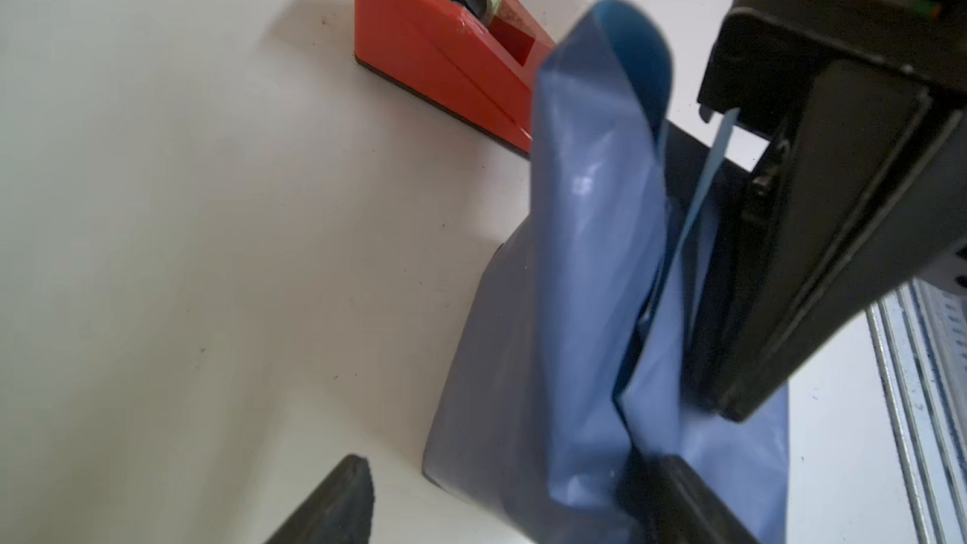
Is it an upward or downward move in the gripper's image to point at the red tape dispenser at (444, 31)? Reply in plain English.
Move up in the image.
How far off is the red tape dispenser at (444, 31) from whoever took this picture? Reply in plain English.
Approximately 22.8 centimetres.
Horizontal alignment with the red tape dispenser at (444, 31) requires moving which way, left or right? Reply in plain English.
Should be left.
